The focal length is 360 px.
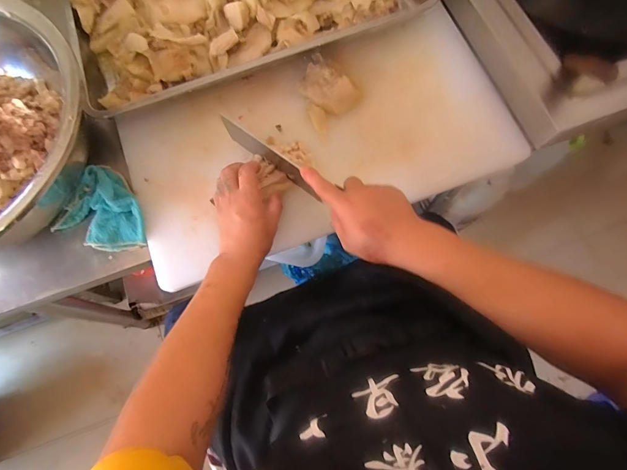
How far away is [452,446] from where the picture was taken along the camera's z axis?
0.25m

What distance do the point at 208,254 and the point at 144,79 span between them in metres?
0.30

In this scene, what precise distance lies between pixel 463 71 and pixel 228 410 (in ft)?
2.03

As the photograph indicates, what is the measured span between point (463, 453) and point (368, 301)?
1.056 feet

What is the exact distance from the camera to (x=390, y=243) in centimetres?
40.0

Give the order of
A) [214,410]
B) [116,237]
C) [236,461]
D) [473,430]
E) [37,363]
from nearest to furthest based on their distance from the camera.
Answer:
[473,430]
[214,410]
[236,461]
[116,237]
[37,363]

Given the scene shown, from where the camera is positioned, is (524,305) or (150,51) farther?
(150,51)

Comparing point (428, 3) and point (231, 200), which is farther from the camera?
point (428, 3)

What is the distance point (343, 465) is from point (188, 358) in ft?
0.60

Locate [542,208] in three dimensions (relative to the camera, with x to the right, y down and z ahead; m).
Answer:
(1.007, -0.114, 1.596)

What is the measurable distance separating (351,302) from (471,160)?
284 millimetres

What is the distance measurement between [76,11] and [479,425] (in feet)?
2.67

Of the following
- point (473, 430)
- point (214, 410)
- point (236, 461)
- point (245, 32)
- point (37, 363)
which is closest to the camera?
point (473, 430)

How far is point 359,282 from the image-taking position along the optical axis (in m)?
0.60

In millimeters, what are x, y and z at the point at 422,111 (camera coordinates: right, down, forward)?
(171, -194, 566)

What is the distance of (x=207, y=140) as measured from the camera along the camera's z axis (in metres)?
0.58

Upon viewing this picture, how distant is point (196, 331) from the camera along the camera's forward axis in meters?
0.38

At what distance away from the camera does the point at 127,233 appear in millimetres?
543

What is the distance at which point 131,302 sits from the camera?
1092mm

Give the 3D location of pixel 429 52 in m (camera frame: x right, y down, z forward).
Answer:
(0.192, -0.303, 0.600)

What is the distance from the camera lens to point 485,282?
1.202 feet

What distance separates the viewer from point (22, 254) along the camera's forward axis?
0.55 m

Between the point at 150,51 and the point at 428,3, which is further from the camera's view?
the point at 428,3
